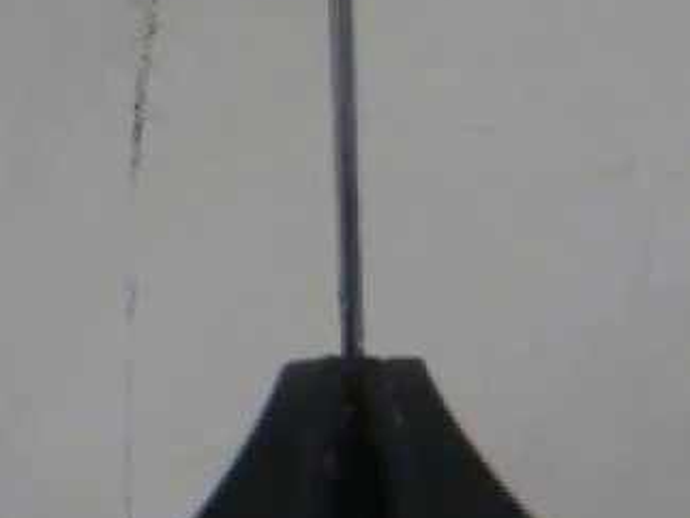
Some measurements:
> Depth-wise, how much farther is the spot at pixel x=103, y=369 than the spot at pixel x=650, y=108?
6.0 cm
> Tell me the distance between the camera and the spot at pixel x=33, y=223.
25.9 cm
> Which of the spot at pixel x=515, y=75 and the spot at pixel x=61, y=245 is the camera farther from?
the spot at pixel x=61, y=245
